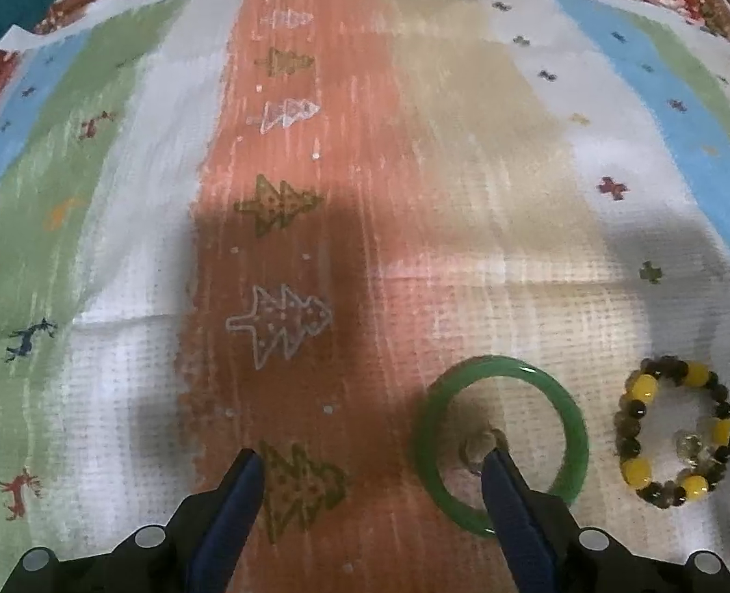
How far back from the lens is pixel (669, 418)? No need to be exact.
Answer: 6 in.
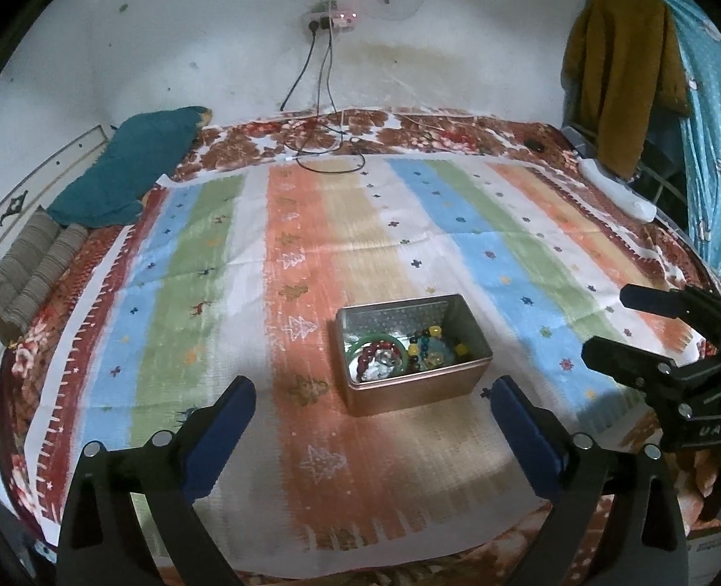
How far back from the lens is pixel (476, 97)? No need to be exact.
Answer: 38 in.
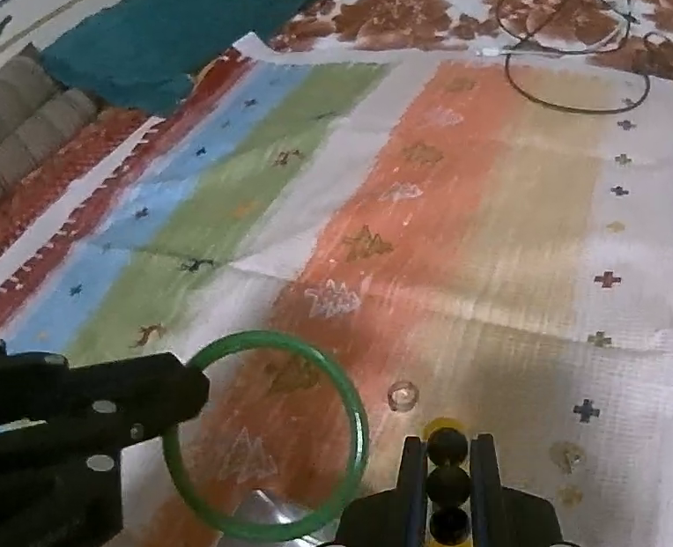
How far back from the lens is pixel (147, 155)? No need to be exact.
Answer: 26 in.
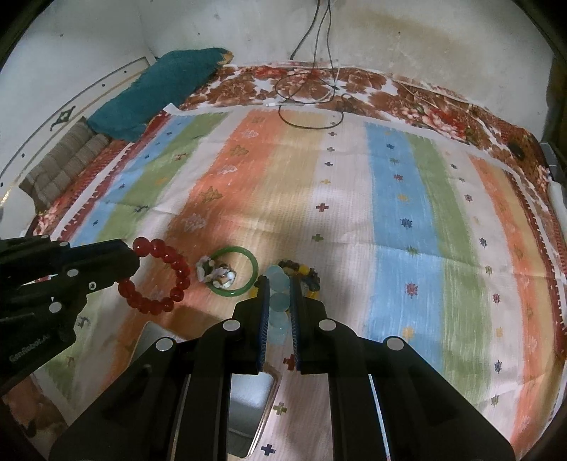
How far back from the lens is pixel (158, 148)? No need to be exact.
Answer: 19 in.
